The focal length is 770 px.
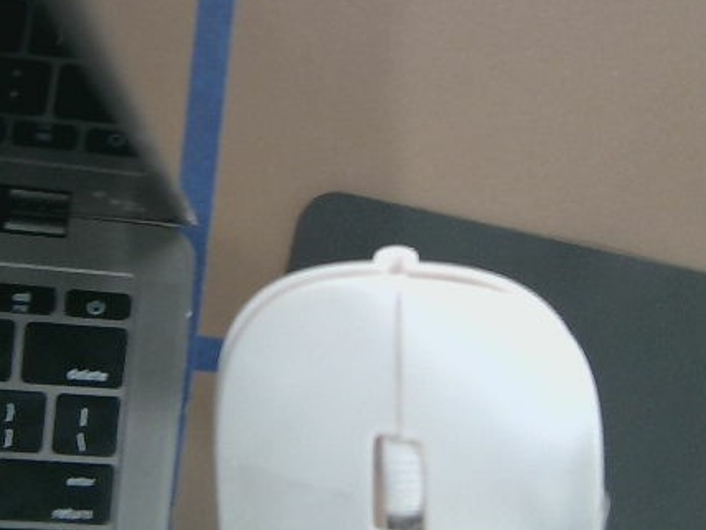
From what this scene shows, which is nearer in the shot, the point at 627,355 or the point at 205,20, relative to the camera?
the point at 205,20

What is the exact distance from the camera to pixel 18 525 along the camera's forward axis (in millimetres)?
208

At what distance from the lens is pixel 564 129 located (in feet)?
0.693

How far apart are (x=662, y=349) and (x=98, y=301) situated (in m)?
0.158

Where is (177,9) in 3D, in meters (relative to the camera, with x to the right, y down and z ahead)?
(-0.046, -0.067, 0.195)

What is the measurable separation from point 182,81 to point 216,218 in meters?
0.037

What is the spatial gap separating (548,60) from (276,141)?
0.078 metres

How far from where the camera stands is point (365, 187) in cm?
20.7

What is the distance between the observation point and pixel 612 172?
0.214 metres

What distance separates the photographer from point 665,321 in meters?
0.223

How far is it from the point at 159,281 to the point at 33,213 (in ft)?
0.122

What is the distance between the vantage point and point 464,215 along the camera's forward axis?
0.212m

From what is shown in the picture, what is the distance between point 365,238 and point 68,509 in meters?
0.108

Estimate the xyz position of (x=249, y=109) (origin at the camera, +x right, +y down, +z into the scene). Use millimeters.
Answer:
(-27, -41, 201)

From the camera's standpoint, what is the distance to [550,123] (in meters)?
0.211

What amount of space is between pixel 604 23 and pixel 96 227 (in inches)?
5.86

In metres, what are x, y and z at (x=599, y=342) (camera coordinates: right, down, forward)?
(0.070, 0.022, 0.220)

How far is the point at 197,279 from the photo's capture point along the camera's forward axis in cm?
20.7

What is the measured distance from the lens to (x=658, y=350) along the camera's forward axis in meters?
0.223
